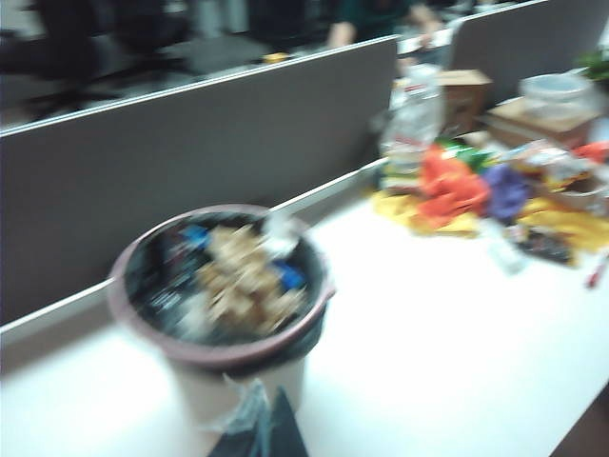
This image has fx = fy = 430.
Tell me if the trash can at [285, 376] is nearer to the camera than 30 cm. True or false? false
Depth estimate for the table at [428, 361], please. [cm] 73 cm
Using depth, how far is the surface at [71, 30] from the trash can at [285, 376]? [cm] 273 cm
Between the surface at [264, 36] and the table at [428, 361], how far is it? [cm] 303 cm
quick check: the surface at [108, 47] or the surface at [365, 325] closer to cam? the surface at [365, 325]
